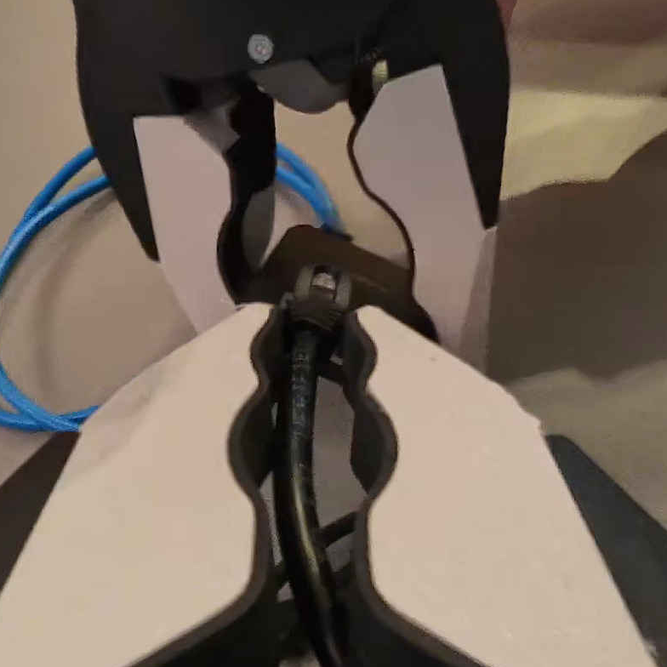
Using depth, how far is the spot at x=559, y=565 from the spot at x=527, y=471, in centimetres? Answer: 1.5
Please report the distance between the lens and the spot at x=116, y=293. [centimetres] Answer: 29.2
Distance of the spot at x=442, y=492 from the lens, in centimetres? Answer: 8.3
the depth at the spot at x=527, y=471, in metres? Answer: 0.087
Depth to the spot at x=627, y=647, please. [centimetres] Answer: 6.6
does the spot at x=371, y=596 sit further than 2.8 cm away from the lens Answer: Yes
